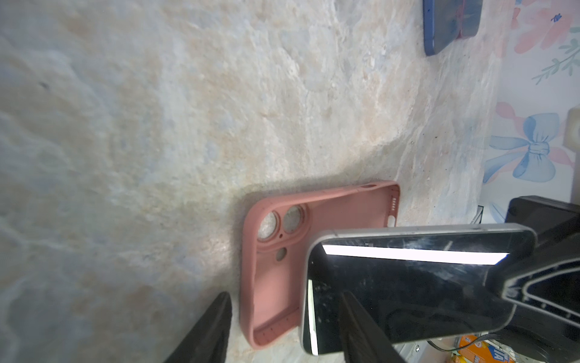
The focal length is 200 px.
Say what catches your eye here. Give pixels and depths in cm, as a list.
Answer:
- pink phone case [272, 283]: 11.2 cm

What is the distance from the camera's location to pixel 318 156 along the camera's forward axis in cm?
12.1

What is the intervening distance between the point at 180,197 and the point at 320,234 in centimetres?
6.9

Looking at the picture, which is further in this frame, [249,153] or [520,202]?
[520,202]

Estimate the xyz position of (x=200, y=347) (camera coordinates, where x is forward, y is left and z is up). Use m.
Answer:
(0.063, 0.027, -0.047)

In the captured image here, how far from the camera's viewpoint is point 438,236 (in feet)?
0.379

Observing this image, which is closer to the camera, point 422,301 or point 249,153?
point 249,153

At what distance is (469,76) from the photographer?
0.285 m

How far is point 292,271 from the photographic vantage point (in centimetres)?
12.0

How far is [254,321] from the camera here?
0.357 ft

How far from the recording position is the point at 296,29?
0.098 meters

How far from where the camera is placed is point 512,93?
46.4cm

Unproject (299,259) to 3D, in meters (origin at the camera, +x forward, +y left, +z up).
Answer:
(0.121, -0.009, -0.041)

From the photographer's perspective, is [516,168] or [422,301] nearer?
[422,301]

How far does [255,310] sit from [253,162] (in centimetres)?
7.3

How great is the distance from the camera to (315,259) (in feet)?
0.340

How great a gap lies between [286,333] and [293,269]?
0.109ft

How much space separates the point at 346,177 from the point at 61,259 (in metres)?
0.138
